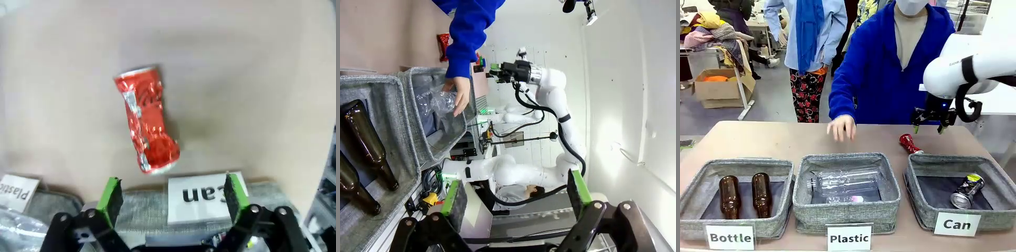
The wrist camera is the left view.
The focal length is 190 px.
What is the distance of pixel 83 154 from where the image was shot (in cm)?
27.2

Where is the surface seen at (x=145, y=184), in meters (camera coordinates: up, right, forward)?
(-0.085, -0.035, 0.284)

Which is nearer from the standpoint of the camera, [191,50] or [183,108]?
[191,50]

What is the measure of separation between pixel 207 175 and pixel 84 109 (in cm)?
20.4

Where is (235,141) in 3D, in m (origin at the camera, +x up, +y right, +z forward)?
(-0.017, 0.096, 0.261)

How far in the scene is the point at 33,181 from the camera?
282 millimetres

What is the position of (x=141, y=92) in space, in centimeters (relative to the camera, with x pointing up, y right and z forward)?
(4.0, -2.9, 20.0)

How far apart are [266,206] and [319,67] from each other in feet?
0.76

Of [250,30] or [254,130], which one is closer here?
[250,30]

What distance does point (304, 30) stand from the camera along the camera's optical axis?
0.20m

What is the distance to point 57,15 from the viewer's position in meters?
0.21

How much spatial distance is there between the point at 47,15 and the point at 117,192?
27.4cm

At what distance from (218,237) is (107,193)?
0.15m

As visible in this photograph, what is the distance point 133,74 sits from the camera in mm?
192

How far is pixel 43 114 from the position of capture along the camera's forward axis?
25.5 cm

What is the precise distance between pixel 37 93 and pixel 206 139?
268 millimetres

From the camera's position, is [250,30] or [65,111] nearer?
[250,30]

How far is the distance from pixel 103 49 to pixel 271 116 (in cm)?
25.1

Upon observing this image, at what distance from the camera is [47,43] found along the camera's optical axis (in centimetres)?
22.2

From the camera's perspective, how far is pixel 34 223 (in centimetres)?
20.8

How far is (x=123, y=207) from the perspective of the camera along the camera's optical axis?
0.821 feet
